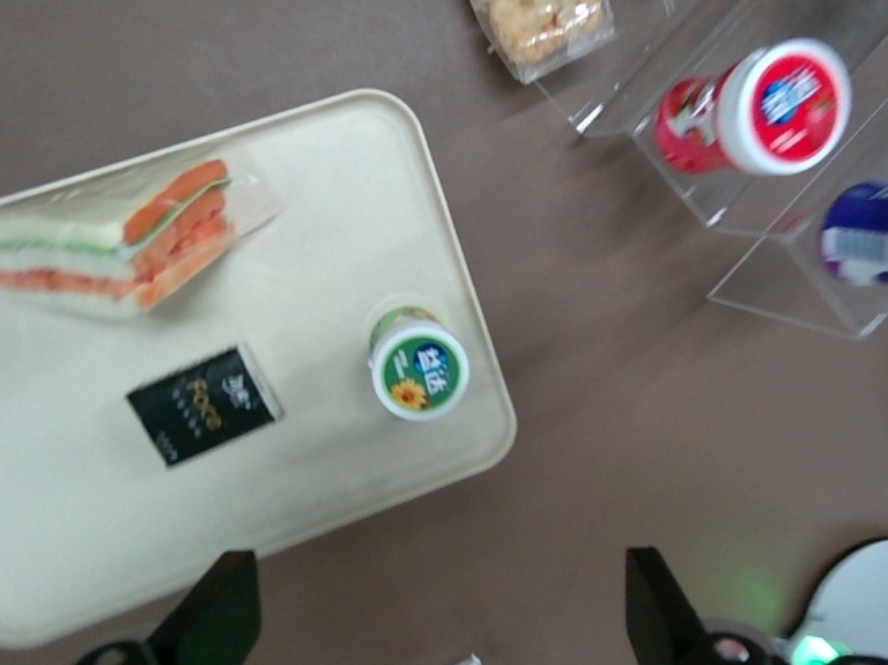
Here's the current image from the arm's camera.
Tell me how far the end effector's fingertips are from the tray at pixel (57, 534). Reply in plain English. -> Straight-line range from the fingertips to the tray at pixel (57, 534): 378 mm.
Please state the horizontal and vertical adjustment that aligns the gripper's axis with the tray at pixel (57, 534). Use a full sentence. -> The in-plane displacement from the gripper axis to the tray at pixel (57, 534) amounts to 273 mm to the left and 106 mm down.
